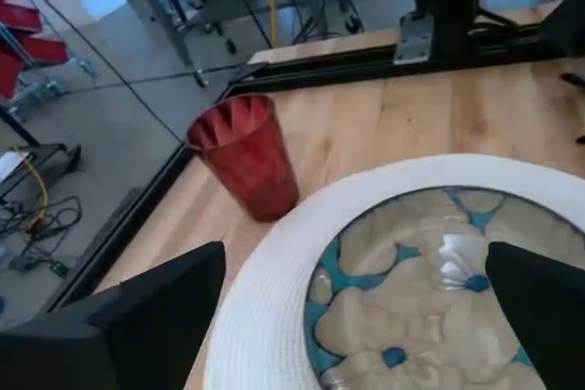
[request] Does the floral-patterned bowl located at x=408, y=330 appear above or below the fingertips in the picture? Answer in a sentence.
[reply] The floral-patterned bowl located at x=408, y=330 appears below the fingertips in the picture.
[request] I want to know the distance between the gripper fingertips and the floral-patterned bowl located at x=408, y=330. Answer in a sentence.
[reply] The floral-patterned bowl located at x=408, y=330 lies roughly 0.179 meters from the fingertips.
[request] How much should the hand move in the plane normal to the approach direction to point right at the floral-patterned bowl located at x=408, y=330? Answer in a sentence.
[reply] Aligning the claw with the floral-patterned bowl located at x=408, y=330 in the gripper's frame takes 0.051 meters to the right and 0.127 meters down.
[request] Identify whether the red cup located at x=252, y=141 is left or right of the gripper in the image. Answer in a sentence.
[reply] To line up with the red cup located at x=252, y=141, the gripper must shift left.
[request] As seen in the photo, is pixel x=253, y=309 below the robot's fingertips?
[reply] Yes.
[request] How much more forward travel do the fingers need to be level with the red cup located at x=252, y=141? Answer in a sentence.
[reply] In the pointing direction, the distance still to close between the jaws and the red cup located at x=252, y=141 is 0.222 meters.
